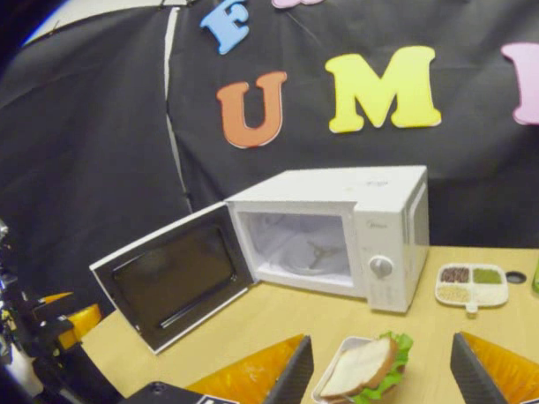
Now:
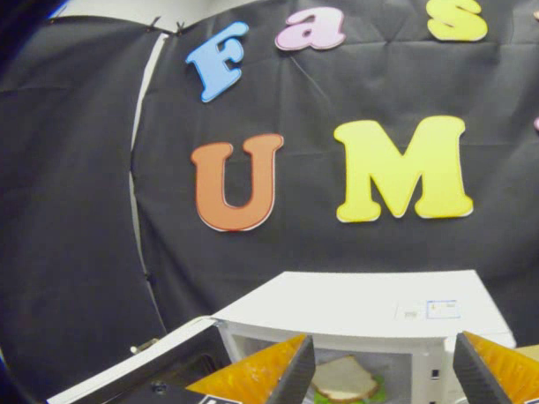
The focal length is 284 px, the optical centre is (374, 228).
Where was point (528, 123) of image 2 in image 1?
[496, 50]
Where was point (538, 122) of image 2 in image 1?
[504, 48]
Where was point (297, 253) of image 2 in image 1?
[301, 159]
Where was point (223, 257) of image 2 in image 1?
[246, 168]
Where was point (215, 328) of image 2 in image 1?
[225, 207]
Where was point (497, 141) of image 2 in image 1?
[465, 65]
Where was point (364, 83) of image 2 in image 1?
[348, 26]
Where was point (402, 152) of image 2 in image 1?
[380, 76]
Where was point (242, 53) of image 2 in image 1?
[246, 14]
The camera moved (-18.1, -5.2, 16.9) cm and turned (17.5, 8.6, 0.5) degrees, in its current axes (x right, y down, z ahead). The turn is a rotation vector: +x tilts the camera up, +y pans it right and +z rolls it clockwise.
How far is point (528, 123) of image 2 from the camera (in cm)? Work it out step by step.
In image 1: (496, 50)
Lens distortion: too large to triangulate
Estimated depth ≈ 64.8 cm
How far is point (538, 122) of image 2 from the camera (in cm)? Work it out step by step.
In image 1: (504, 48)
Lens distortion: too large to triangulate
Estimated depth ≈ 63.4 cm
